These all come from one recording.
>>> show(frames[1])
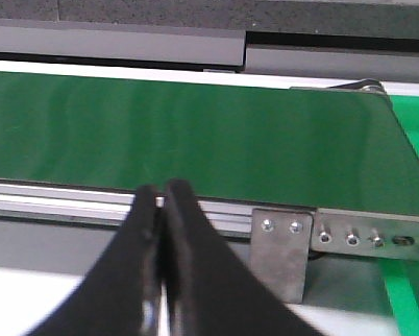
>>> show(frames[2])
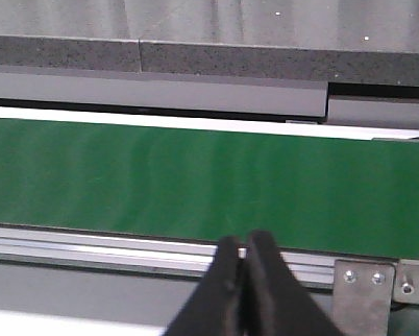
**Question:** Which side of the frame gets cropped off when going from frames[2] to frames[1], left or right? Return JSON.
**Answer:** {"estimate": "left"}

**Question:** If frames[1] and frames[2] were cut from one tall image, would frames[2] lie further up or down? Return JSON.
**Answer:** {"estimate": "up"}

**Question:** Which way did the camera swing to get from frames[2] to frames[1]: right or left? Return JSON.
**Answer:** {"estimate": "right"}

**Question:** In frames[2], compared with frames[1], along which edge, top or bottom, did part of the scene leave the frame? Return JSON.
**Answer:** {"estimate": "bottom"}

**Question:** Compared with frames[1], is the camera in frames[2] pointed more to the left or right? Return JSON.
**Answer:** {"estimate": "left"}

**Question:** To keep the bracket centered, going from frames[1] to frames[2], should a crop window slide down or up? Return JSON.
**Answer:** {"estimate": "down"}

